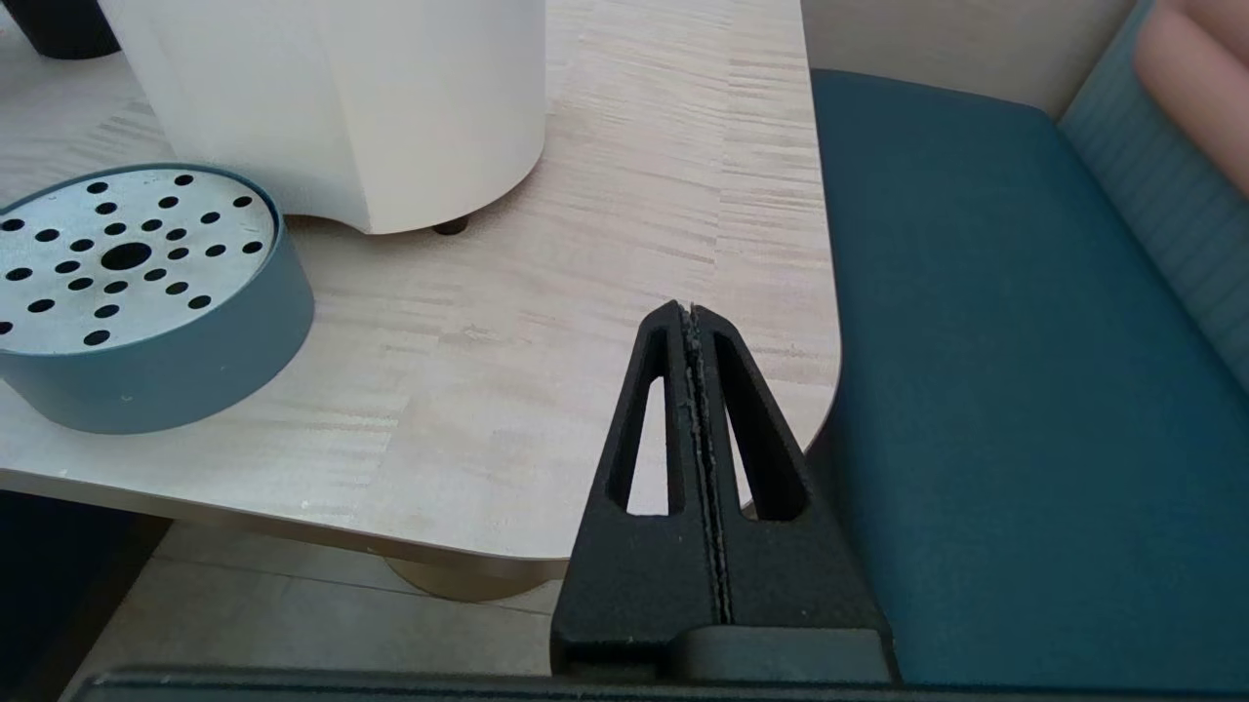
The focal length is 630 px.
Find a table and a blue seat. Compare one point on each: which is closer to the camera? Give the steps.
Table: at (605, 272), depth ~ 33.4 cm
Blue seat: at (996, 391), depth ~ 67.0 cm
Compare the depths: 33.4 < 67.0
Closer to the camera: table
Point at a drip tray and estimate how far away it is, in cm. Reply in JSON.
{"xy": [136, 292], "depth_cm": 24.5}
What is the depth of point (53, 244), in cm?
25.4
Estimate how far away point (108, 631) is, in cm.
88.6
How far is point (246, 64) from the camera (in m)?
0.26
